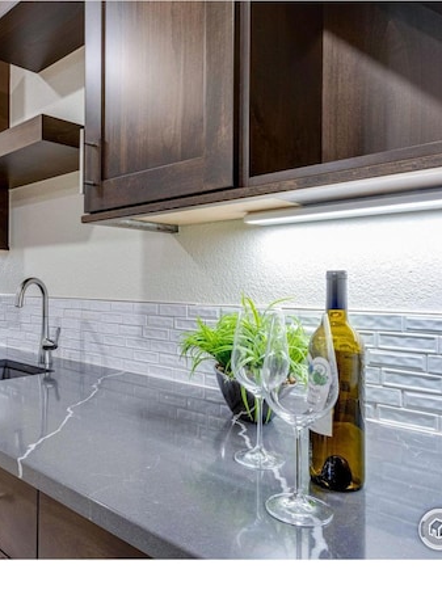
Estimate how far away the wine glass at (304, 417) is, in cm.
67.4
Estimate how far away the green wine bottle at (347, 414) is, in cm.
73.8
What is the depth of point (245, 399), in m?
1.073
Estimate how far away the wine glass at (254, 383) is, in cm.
81.6
